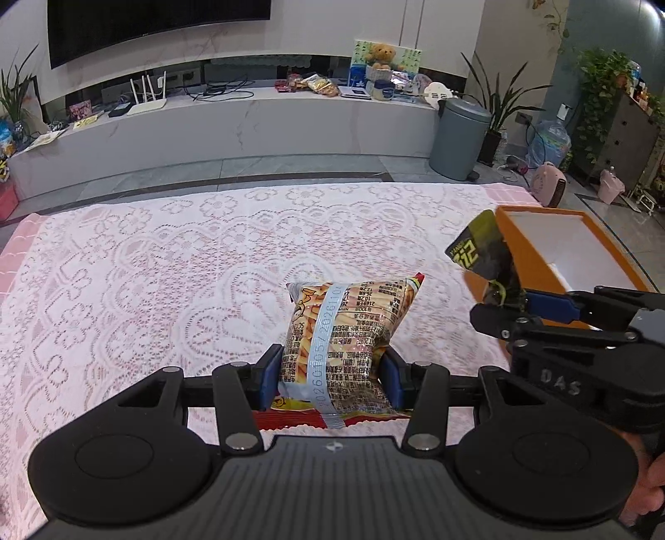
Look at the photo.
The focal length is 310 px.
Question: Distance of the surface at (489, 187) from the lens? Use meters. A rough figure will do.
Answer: 0.59 m.

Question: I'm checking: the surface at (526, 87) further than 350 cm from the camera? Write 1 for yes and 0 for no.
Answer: 0

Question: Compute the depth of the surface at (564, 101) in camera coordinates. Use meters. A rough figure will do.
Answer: 1.56 m.

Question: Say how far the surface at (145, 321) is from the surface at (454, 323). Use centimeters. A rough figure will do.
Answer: 35 cm.

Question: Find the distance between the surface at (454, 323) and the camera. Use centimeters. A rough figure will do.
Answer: 33 cm.

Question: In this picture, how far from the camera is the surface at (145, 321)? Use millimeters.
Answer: 293 mm.

